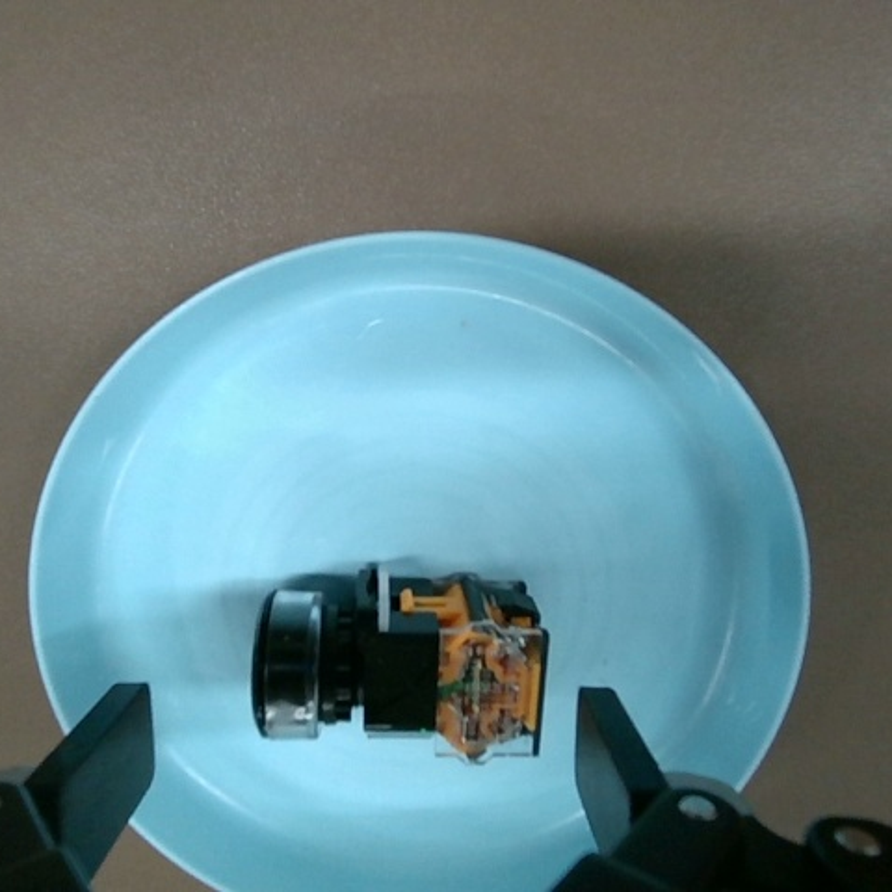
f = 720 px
Operator: Tell me which way, left or right, the TCP should go for the orange switch near (450, 668).
Robot: right
Operator: how much further does the gripper need to advance to be level with the light blue plate near (422, 411)
(in inches)
Robot: 0.7
Operator: Looking at the gripper, is the light blue plate near (422, 411) off to its left or its right?
Robot: right
